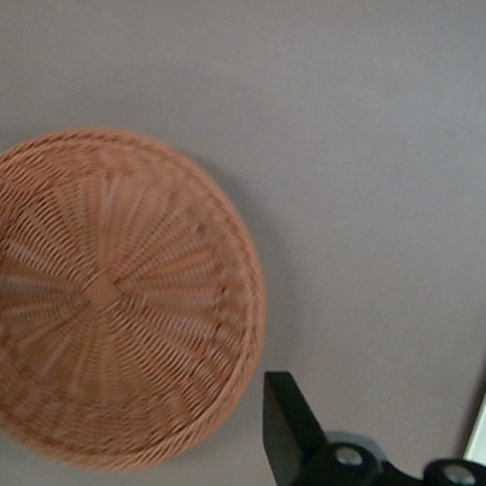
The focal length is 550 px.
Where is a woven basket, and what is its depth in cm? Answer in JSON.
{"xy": [101, 304], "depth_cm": 50.5}
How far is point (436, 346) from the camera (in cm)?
47.2
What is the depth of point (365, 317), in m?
0.480
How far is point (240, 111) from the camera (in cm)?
48.4
